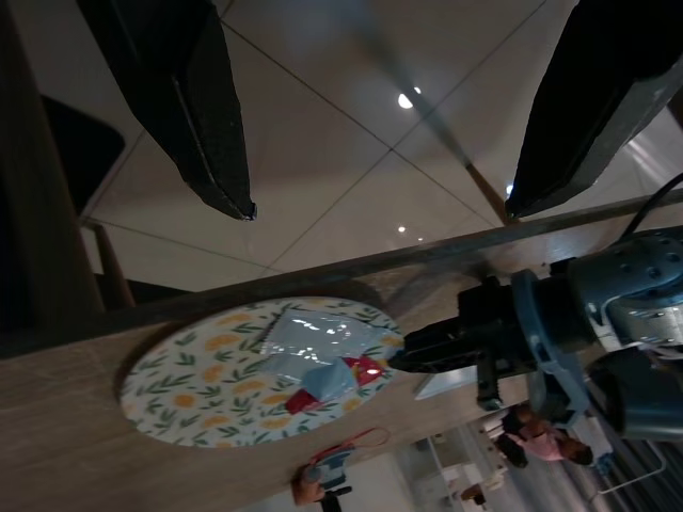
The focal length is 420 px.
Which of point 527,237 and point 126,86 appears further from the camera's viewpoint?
point 527,237

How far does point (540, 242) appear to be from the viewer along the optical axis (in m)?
0.262

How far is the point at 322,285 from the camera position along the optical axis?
24.0 cm

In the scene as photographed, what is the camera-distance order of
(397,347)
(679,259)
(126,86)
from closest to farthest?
1. (126,86)
2. (679,259)
3. (397,347)

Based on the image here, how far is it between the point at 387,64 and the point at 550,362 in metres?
0.929

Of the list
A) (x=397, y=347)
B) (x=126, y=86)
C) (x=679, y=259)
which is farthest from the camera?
(x=397, y=347)

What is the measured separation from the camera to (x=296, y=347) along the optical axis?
268 millimetres

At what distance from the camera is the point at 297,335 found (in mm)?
260

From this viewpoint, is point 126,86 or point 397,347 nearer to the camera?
point 126,86

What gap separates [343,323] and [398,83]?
3.125 ft

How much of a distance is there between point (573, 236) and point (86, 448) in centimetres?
36.0

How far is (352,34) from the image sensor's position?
0.904m

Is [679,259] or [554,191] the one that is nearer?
[554,191]

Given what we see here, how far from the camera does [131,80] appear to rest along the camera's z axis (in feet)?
0.208

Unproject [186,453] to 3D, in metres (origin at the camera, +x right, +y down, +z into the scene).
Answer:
(-0.143, 0.177, 0.393)

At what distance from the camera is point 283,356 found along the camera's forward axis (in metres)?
0.272

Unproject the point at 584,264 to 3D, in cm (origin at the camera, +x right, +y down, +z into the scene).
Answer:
(14.4, 0.0, 24.7)

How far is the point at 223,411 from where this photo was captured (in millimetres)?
306

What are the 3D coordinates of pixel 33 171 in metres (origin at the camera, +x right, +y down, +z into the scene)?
(-0.229, -0.069, 0.315)

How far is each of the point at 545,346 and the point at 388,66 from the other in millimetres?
927

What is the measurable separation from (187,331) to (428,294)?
0.145 meters

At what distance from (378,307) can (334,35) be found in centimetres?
80.7

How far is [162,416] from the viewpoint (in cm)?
27.8
